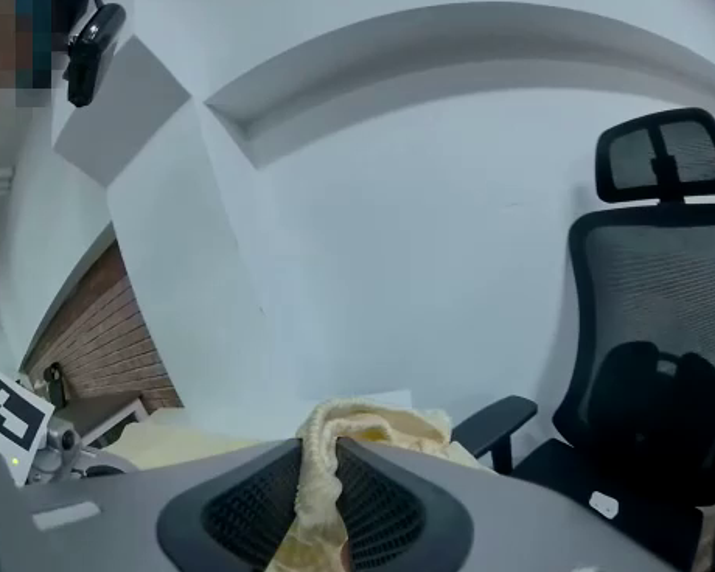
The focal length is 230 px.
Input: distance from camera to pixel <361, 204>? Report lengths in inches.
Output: Around 22.3 in.
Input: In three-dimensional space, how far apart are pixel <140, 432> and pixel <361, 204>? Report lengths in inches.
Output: The distance is about 33.7 in.
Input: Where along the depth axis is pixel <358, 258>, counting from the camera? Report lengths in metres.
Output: The camera is 0.587 m from pixel <358, 258>.
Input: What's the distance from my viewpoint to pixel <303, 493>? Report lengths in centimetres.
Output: I'd say 8.2 cm.
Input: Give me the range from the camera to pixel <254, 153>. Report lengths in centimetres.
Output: The camera is 57.1 cm from pixel <254, 153>.
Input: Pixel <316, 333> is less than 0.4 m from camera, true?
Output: No.
